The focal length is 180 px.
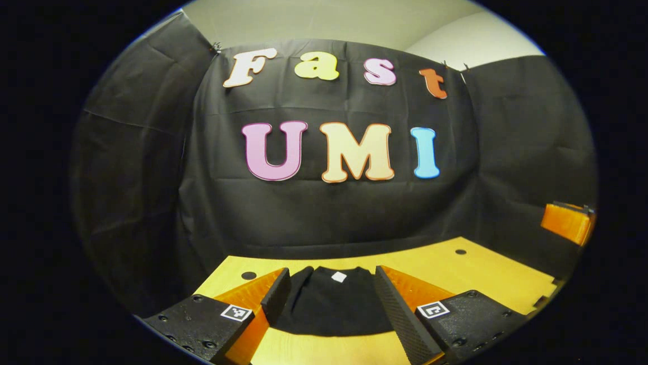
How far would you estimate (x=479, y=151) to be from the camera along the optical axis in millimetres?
707

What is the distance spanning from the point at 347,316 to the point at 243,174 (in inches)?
27.82

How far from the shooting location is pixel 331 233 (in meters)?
0.762

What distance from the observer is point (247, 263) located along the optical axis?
0.521m

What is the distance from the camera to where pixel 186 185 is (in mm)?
674

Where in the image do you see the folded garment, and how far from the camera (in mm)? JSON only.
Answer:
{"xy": [331, 304], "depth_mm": 329}

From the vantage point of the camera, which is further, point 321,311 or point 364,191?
point 364,191

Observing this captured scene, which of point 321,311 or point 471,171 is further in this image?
point 471,171

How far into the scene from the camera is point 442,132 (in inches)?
28.84

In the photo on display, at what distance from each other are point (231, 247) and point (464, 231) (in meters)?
1.245

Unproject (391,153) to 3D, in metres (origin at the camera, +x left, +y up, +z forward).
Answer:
(-0.299, 0.150, 0.742)

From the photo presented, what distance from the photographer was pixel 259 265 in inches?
20.52

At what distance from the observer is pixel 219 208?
0.728 meters

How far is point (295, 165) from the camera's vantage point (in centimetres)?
73.5

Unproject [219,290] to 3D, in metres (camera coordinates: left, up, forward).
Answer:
(0.294, -0.337, 0.340)

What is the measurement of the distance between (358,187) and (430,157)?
0.387m

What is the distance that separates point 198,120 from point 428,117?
1.188m
